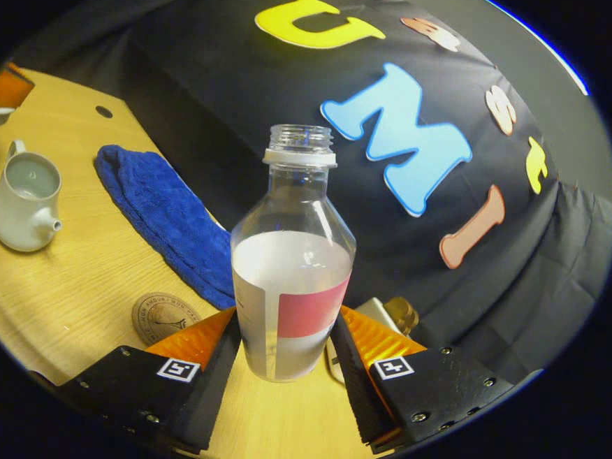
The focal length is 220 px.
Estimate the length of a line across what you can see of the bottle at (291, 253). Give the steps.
Real size ≈ 5.1 cm
Edge pixels: (230, 253), (355, 253)
Size in the image = 355 − 230 = 125 px
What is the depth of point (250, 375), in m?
0.19
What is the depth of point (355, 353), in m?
0.08
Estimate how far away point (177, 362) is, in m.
0.06
